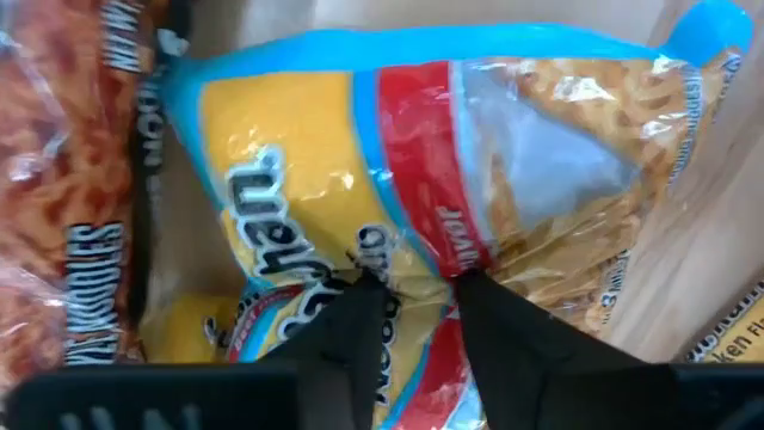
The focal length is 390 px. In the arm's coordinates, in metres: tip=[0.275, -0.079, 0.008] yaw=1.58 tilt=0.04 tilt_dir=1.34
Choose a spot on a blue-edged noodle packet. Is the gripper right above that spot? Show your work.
Blue-edged noodle packet: pixel (405, 179)
Going straight down, the gripper lands at: (421, 286)
Offset right in the picture ≈ -0.006 m
Offset up in the picture ≈ 0.036 m
Picture right, in the arm's axes = (cos(yaw), sin(yaw)) = (cos(1.58), sin(1.58)) = (-0.009, 1.000)
Picture up, in the arm's axes = (-sin(yaw), cos(yaw)) = (-1.000, -0.009)
Move = offset right * picture right + offset up * picture up = -0.006 * (-0.009, 1.000) + 0.036 * (-1.000, -0.009) = (-0.036, -0.006) m
Goal = tip + move = (0.275, -0.079) + (-0.036, -0.006) = (0.239, -0.085) m
Length of the move = sqrt((-0.036)^2 + (-0.006)^2) = 0.036 m
Lined up (within 0.02 m)? 0.036 >= 0.02, so no
